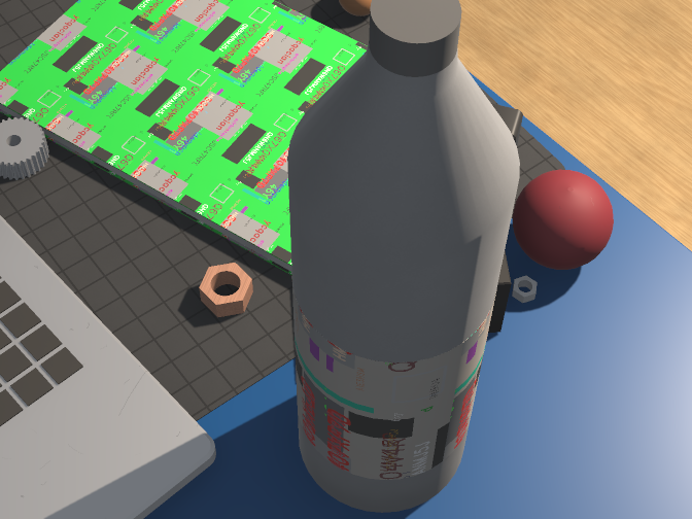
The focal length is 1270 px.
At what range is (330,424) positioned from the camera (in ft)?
1.929

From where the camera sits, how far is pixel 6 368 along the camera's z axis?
2.224 ft

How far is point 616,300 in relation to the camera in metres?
0.723

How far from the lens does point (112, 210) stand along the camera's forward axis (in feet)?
2.469

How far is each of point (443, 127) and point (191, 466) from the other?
283mm

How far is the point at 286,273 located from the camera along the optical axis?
2.392ft

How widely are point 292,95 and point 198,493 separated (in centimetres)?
26.4

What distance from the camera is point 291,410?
681 millimetres

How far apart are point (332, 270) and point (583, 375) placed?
260mm

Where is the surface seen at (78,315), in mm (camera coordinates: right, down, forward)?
(-146, 31, 698)

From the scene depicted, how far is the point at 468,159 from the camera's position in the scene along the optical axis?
447 millimetres

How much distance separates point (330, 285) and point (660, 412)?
0.887 ft

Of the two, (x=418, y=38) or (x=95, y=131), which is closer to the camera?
(x=418, y=38)

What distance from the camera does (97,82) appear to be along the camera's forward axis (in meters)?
0.794

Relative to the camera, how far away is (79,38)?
815mm

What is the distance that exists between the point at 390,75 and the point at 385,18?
0.020 metres

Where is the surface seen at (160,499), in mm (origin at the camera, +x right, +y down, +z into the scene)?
(-93, 121, 643)

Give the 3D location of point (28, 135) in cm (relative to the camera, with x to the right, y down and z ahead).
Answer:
(-18.9, -7.4, 76.4)

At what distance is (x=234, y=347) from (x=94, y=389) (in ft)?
0.260
